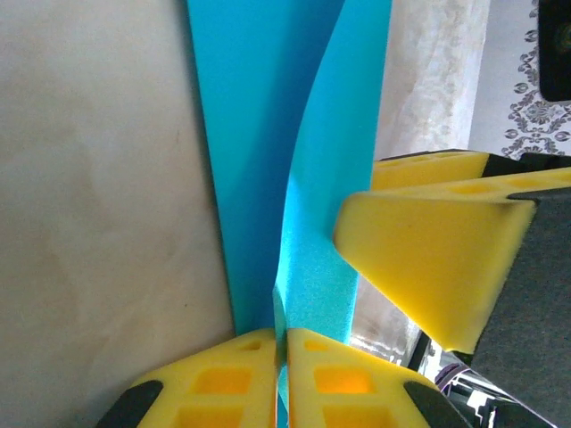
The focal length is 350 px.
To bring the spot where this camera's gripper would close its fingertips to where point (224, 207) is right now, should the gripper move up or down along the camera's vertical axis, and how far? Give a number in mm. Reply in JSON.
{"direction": "up", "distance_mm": 36}

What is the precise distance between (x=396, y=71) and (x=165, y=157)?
0.133 meters

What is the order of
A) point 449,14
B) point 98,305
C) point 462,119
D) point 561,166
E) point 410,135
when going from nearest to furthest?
1. point 98,305
2. point 561,166
3. point 410,135
4. point 449,14
5. point 462,119

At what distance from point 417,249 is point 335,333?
0.042m

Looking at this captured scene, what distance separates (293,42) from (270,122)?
0.65 inches

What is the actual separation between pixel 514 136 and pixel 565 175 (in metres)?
0.466

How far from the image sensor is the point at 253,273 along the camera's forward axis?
84 millimetres

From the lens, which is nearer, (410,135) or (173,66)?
(173,66)

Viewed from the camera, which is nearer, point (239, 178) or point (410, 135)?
point (239, 178)

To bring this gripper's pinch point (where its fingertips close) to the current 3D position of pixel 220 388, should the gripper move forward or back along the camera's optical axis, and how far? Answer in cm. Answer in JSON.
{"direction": "back", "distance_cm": 2.1}

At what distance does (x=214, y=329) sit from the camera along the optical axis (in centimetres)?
8.5

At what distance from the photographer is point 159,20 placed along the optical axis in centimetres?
5.7

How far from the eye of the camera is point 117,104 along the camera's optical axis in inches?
2.12

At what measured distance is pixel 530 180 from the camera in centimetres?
8.4

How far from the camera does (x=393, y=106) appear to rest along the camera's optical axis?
16.6 cm

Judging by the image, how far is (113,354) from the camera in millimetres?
62

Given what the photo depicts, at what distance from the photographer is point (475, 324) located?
0.070 meters

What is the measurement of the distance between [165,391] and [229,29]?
66mm

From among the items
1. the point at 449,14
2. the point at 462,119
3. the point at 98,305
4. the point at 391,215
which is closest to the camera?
the point at 98,305

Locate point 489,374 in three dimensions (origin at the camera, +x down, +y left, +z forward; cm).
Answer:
(3.3, -4.4, 7.3)

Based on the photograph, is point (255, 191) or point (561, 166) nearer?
point (255, 191)

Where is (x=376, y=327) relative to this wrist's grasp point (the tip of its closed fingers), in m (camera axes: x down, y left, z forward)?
(0.035, -0.060, 0.126)

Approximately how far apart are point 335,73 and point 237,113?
0.024m

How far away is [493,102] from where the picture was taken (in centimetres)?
46.5

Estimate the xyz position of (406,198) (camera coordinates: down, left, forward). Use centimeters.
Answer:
(-0.4, -2.8, 7.7)

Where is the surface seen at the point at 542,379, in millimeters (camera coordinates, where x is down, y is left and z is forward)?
(34, -55, 73)

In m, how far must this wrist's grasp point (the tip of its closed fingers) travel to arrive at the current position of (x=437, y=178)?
0.080
